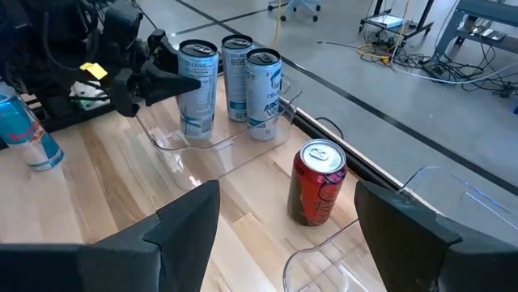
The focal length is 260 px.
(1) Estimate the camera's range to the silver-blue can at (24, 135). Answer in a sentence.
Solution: I'd say 39.4 cm.
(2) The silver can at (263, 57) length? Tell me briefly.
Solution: About 16.1 cm, I think.
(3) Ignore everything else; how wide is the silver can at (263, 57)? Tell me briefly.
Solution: About 5.3 cm.
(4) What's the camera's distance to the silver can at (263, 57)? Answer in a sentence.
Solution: The depth is 40.5 cm.
